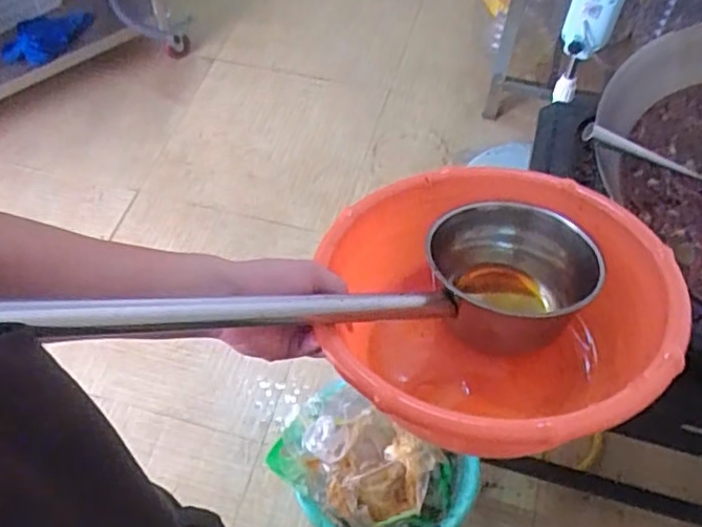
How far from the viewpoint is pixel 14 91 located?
1571 mm

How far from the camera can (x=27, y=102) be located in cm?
162.4

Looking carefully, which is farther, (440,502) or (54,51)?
(54,51)

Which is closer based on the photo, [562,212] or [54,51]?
[562,212]

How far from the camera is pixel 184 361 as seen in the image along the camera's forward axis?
1.496m

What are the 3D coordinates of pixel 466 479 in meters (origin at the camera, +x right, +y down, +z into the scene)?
(0.187, 0.350, 1.080)

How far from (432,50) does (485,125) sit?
238mm

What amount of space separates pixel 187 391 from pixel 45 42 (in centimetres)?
82.6

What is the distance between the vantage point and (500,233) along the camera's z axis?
25.09 inches

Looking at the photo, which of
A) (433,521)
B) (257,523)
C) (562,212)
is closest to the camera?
(562,212)

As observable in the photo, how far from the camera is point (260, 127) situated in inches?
59.20

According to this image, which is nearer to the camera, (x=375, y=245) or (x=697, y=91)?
(x=375, y=245)

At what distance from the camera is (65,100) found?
63.31 inches

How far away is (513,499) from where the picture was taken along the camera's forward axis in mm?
1275

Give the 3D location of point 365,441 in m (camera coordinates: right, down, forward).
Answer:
(0.024, 0.296, 1.103)

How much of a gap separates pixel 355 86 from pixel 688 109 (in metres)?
0.745

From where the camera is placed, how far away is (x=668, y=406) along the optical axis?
881 mm

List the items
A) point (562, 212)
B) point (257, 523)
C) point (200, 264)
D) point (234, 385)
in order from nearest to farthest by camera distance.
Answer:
1. point (200, 264)
2. point (562, 212)
3. point (257, 523)
4. point (234, 385)

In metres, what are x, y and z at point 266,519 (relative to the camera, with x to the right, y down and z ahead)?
(-0.176, 0.527, 1.361)

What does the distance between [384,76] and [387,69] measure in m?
0.016

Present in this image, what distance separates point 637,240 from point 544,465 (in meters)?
0.776

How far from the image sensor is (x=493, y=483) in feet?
4.206

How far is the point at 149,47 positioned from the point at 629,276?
1331mm
